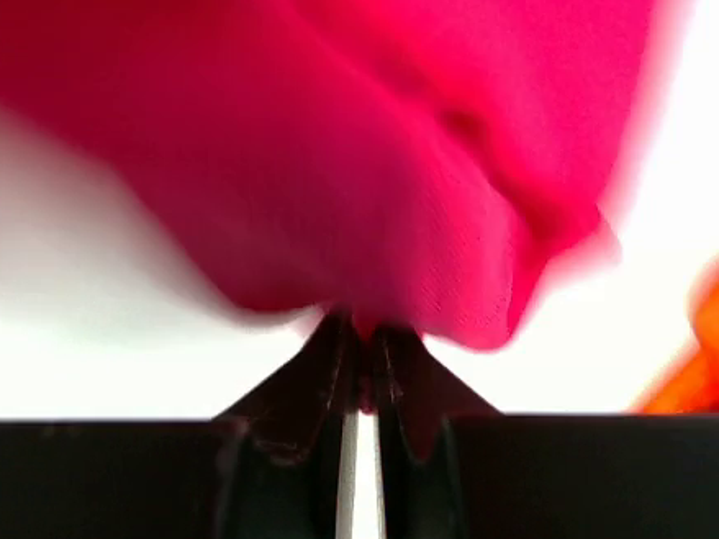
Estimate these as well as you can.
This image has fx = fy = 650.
Q1. What is the distance between the camera and the spot at x=709, y=141 in centimeters? Number only.
A1. 27.7

Q2. How much distance separates the camera from the spot at x=7, y=236 in centimeters? Number only.
A2. 13.4

Q3. please estimate depth for the spot at x=655, y=218
(in centimeters) Number only.
A3. 29.8

Q4. Depth ordering question: the spot at x=46, y=338 in front of the spot at x=678, y=246 relative to the camera? (Y/N)
A4. Y.

